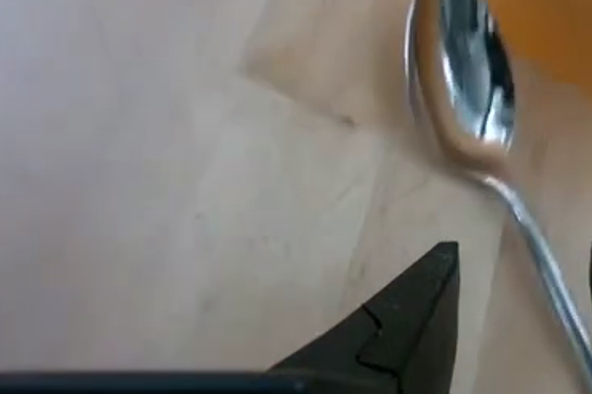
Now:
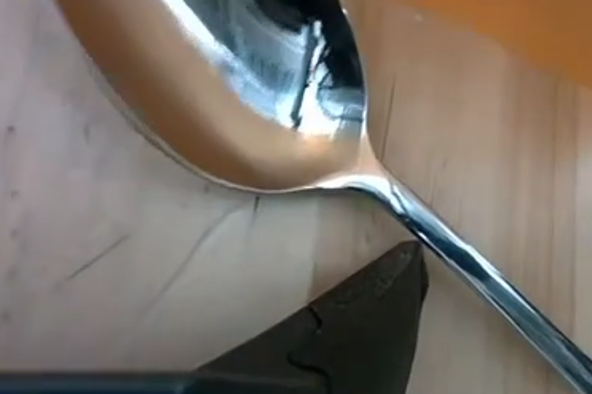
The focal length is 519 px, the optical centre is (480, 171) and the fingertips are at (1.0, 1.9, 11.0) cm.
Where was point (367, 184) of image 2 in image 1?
[502, 189]
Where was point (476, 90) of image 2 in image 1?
out of view
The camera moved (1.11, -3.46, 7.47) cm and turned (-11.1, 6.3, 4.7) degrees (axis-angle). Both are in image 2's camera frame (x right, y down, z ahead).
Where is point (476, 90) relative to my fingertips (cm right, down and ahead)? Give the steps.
In image 1: out of view, so can't triangulate
Depth ~ 12.2 cm
Right of the camera = (x - centre x) * depth / focal length = (476 - 480) * 12.2 / 519 = -0.1 cm
Down from the camera = (y - centre y) * depth / focal length = (90 - 171) * 12.2 / 519 = -1.9 cm
Offset = (right, down, depth) - fingertips = (-0.1, -1.9, 12.2) - (1.0, 1.9, 11.0) = (-1.1, -3.8, 1.2) cm
Would closing now pinch that exact spot? no
